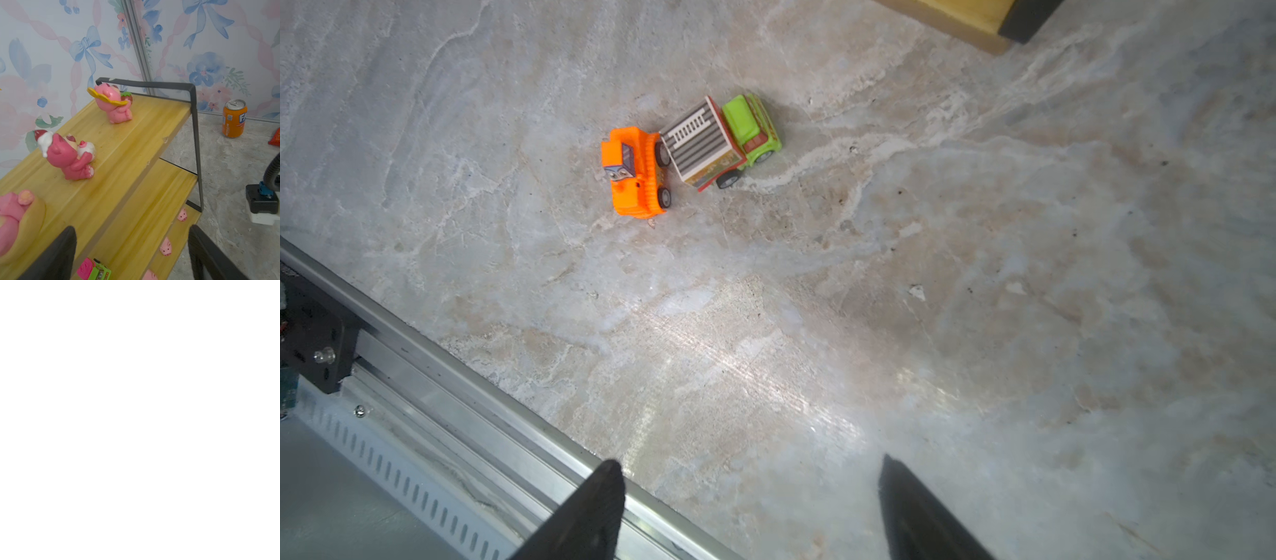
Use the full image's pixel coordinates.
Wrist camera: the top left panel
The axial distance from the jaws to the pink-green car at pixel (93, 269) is 7.9 cm.
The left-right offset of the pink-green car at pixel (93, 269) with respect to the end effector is 6.0 cm to the left.
